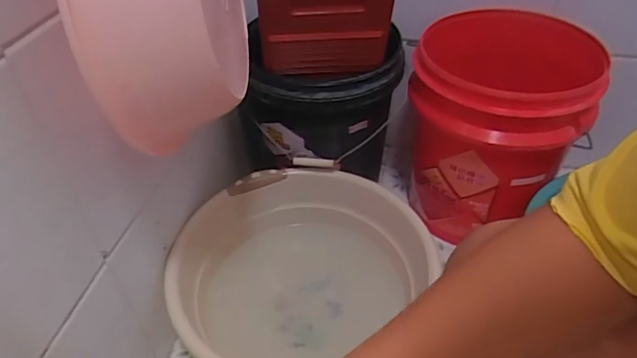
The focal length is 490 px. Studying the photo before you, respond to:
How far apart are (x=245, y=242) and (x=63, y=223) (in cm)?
39.3

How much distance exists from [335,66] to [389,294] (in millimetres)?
419

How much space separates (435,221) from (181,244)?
0.51 metres

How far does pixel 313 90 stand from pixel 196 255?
14.21 inches

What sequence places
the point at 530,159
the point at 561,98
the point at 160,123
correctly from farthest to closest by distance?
the point at 530,159 → the point at 561,98 → the point at 160,123

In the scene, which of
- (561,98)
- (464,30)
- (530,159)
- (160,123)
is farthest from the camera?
(464,30)

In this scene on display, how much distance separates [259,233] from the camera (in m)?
0.94

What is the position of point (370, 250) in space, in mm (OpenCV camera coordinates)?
(97, 134, 934)

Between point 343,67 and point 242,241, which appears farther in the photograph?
point 242,241

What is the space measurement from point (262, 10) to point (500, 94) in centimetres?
38.5

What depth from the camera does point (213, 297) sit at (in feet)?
2.86

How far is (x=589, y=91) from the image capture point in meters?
0.76

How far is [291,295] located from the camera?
921mm

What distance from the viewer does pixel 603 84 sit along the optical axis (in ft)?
2.58

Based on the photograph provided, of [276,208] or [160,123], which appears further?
[276,208]

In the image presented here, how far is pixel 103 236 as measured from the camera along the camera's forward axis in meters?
0.63

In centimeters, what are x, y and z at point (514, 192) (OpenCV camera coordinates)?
(34.7, 2.3, 89.2)

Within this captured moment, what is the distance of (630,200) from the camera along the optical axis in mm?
286

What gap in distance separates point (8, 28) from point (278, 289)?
0.64 m

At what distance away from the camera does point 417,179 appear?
105.2 centimetres

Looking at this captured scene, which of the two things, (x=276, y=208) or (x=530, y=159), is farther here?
(x=276, y=208)

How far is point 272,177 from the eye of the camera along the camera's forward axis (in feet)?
3.07

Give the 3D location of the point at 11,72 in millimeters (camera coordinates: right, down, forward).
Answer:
(-290, -101, 449)
